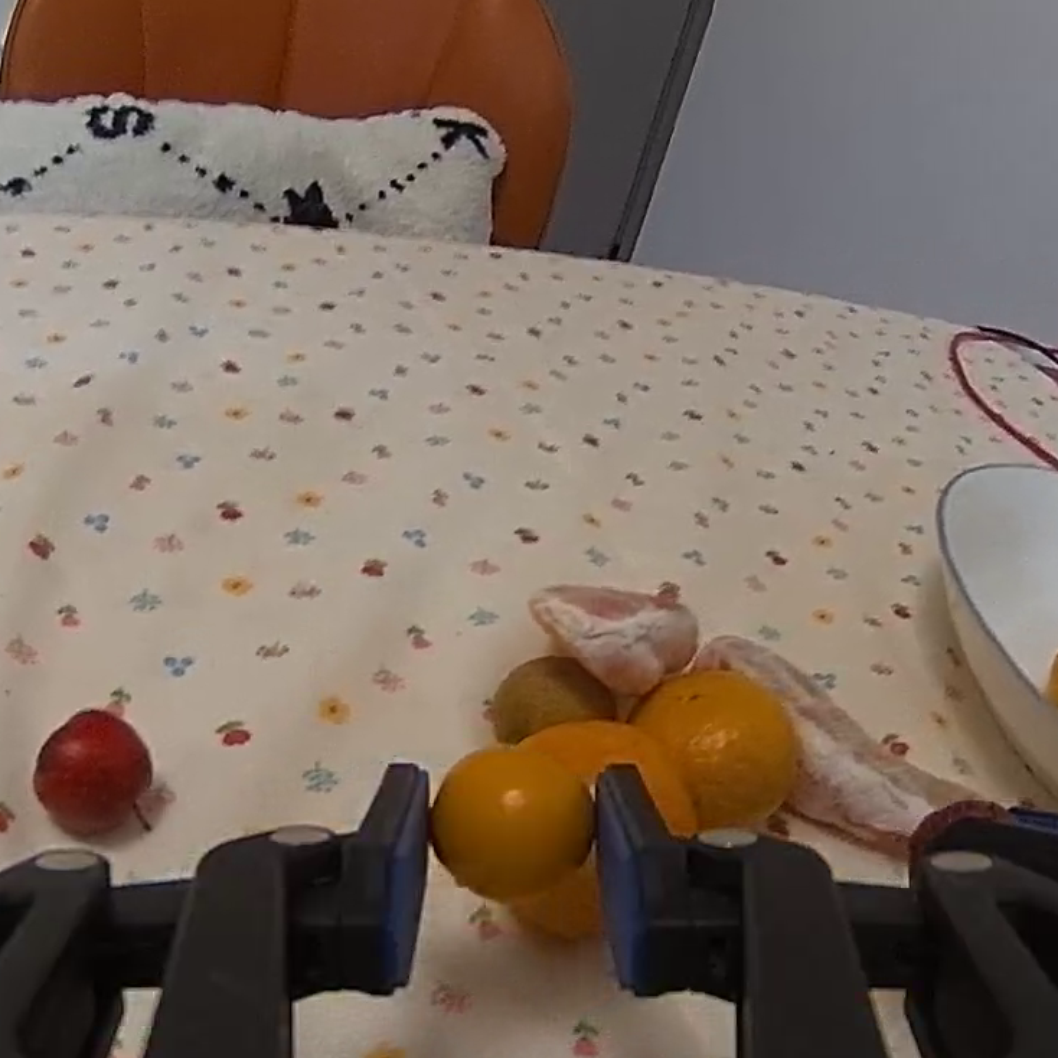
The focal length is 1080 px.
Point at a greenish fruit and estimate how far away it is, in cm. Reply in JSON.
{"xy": [554, 698], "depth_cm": 23.2}
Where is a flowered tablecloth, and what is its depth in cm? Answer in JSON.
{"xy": [100, 467], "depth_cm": 29.3}
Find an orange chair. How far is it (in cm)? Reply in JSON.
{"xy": [301, 6], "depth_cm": 82.1}
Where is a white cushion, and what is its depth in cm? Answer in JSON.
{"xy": [201, 157], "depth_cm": 70.5}
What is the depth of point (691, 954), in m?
0.101
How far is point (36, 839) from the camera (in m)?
0.189
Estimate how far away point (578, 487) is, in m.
0.353
